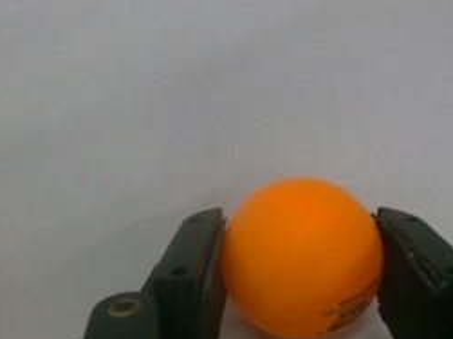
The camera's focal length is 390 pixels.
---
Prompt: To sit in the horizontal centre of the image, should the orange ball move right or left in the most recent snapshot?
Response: left

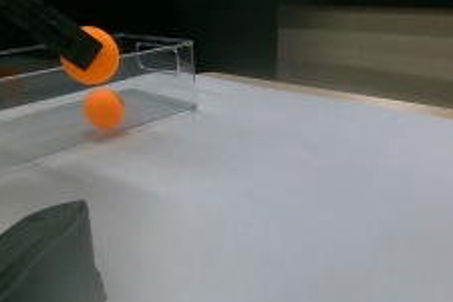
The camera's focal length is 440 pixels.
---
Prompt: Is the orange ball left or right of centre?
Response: left

